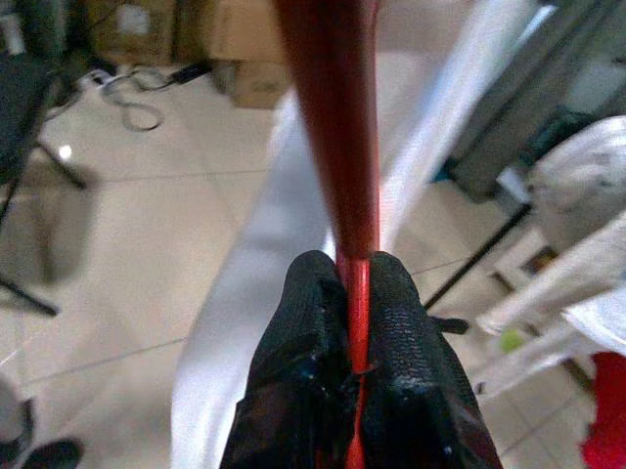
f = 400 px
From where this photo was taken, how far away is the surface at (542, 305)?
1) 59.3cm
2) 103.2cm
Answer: 1)
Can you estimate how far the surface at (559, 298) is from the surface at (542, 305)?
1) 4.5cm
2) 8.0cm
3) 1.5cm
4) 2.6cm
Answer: 4)
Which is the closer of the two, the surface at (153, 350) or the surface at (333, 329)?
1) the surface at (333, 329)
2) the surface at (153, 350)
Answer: 1)
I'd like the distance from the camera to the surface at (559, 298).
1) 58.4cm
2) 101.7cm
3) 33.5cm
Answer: 1)
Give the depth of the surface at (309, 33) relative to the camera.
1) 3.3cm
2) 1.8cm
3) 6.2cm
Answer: 3)
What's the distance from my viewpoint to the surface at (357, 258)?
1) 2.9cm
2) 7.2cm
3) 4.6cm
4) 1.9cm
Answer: 2)
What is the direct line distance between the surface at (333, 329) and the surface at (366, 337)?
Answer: 0.6cm
